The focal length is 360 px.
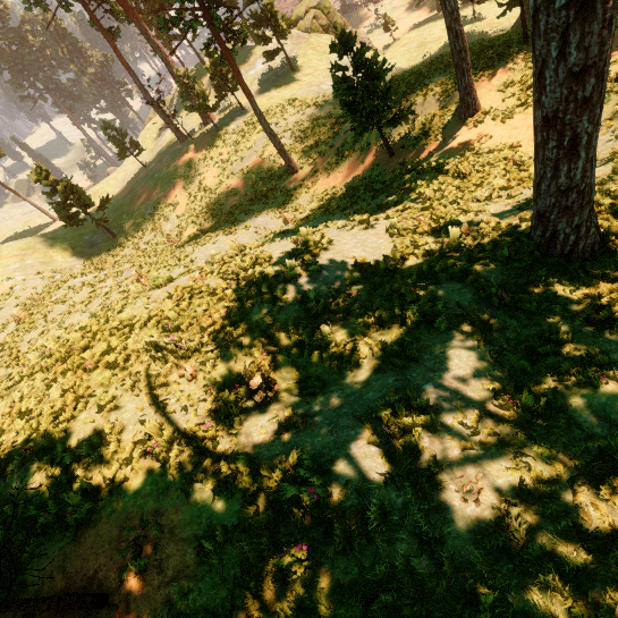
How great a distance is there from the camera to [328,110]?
32044 millimetres

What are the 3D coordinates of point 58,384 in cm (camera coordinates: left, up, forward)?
(583, -176, 828)

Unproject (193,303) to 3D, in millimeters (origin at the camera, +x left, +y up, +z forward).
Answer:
(2859, 145, 8861)

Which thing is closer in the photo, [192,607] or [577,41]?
[192,607]

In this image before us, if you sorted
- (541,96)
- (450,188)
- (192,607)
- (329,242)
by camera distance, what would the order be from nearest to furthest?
1. (192,607)
2. (541,96)
3. (329,242)
4. (450,188)

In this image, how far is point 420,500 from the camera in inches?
187

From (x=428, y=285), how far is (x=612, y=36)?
466 cm

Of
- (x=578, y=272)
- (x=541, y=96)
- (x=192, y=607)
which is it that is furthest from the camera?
(x=578, y=272)

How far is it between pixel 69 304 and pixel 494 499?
2344cm

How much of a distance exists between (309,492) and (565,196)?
6963 millimetres

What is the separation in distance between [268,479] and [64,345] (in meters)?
8.00

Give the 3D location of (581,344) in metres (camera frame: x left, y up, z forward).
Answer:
(-4.69, -0.60, 6.42)

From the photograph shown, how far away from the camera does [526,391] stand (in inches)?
217

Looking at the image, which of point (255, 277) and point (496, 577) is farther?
point (255, 277)

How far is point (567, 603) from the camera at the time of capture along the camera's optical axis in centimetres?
398

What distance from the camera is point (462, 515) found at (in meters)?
4.75

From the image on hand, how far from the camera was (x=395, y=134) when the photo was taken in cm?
1959

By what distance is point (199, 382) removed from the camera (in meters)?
7.36

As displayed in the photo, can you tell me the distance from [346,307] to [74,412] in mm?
6105

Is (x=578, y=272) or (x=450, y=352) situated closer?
(x=450, y=352)

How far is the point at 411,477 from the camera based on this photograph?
499cm

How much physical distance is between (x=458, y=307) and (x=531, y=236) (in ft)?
8.99

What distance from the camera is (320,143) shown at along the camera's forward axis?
95.6 feet
